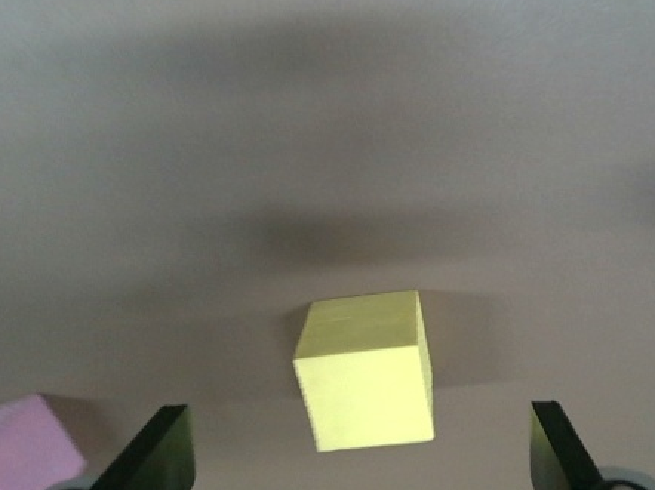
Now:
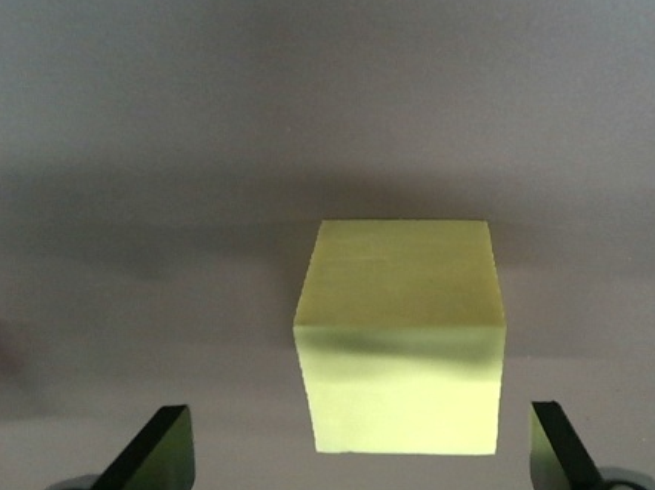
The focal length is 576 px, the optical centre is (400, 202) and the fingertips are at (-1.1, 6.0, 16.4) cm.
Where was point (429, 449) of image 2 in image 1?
[391, 440]
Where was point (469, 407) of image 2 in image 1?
[410, 404]
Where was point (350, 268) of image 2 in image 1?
[329, 326]
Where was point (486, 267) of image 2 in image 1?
[413, 314]
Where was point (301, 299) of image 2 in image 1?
[299, 345]
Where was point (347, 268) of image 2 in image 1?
[327, 326]
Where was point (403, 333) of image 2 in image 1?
[361, 357]
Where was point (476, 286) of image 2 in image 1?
[405, 325]
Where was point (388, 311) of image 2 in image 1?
[351, 345]
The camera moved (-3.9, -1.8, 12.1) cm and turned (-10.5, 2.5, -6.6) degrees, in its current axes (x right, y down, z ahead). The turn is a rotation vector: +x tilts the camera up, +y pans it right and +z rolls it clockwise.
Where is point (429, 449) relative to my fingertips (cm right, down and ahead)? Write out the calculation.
Match in image 1: (391, 440)
Lens distortion: small
With the camera's turn undone = (391, 440) rotated by (10.5, -2.5, 6.6) degrees = (347, 321)
Disparity in y = 321 − 449 = -128 px
Pixels from centre = 321 − 202 = 119 px
Depth = (focal length × move down − pixels from centre × move ahead) ÷ disparity = (576 × (-1.8) − 119 × 12.1) ÷ (-128) = (-1036.8 − 1439.9) ÷ (-128) = -2476.7 ÷ (-128) = 19.3 cm
Right of the camera = (x − centre x) × depth ÷ focal length = (429 − 400) × 19.3 ÷ 576 = 1.0 cm
Down from the camera = (y − centre y) × depth ÷ focal length = (449 − 202) × 19.3 ÷ 576 = 8.3 cm
Offset = (right, down, depth) − fingertips = (1.0, 8.3, 19.3) − (-1.1, 6.0, 16.4) = (2.1, 2.3, 2.9) cm
Would the fingertips close on that exact spot? no
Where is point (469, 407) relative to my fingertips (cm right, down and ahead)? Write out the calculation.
Match in image 1: (410, 404)
Lens distortion: small
With the camera's turn undone = (410, 404) rotated by (10.5, -2.5, 6.6) degrees = (369, 290)
Disparity in y = 290 − 407 = -117 px
Pixels from centre = 290 − 202 = 88 px
Depth = (focal length × move down − pixels from centre × move ahead) ÷ disparity = (576 × (-1.8) − 88 × 12.1) ÷ (-117) = (-1036.8 − 1064.8) ÷ (-117) = -2101.6 ÷ (-117) = 18.0 cm
Right of the camera = (x − centre x) × depth ÷ focal length = (469 − 400) × 18.0 ÷ 576 = 2.2 cm
Down from the camera = (y − centre y) × depth ÷ focal length = (407 − 202) × 18.0 ÷ 576 = 6.4 cm
Offset = (right, down, depth) − fingertips = (2.2, 6.4, 18.0) − (-1.1, 6.0, 16.4) = (3.3, 0.4, 1.6) cm
Would the fingertips close on that exact spot? maybe
